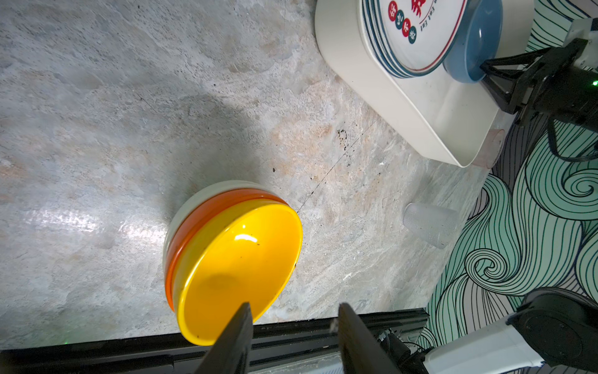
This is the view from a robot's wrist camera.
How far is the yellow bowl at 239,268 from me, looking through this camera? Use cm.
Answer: 20.0
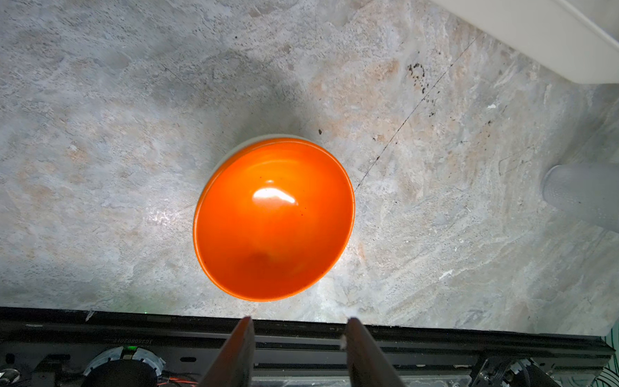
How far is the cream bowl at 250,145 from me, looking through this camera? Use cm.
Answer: 14.2
